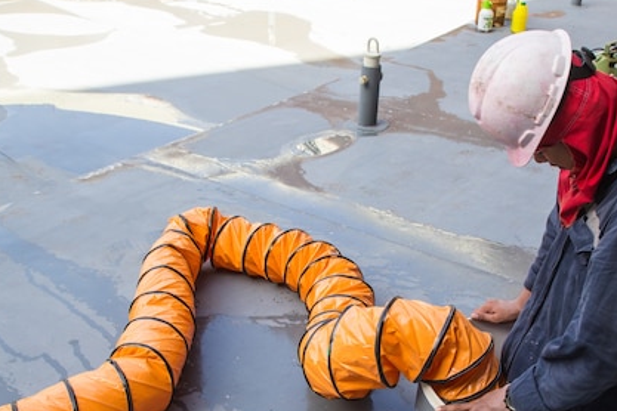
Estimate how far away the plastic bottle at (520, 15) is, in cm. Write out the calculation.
Edge pixels: (522, 1), (516, 33)
Physical size ≈ 37.9 cm
Size in pixels = sqrt((522 - 516)^2 + (33 - 1)^2) = 33 px
Focal length ≈ 670 px
Distance from the camera = focal length * physical size / size in pixels = 670 * 37.9 / 33 = 769.5 cm
